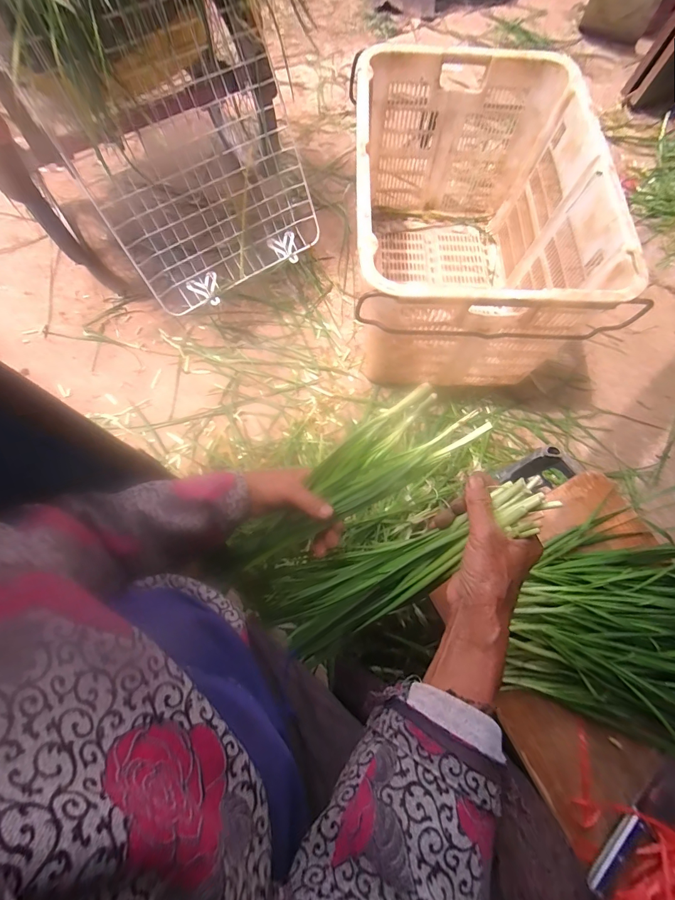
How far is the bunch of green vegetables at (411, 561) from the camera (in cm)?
38.2
